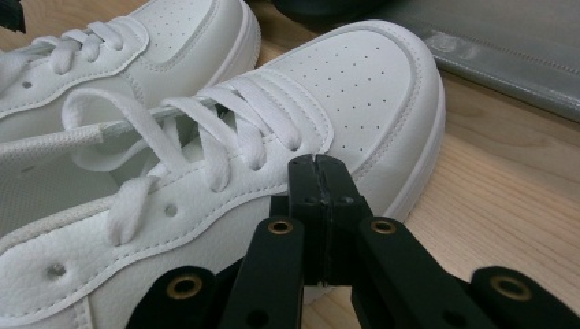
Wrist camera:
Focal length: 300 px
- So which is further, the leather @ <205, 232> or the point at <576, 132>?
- the point at <576, 132>
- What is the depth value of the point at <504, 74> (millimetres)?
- ~172 millimetres
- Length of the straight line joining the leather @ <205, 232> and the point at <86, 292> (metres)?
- ~0.034 metres
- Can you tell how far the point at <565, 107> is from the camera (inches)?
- ~6.1 inches
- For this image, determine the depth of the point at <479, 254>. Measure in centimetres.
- ~13.9 centimetres
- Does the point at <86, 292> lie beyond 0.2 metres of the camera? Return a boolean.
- false
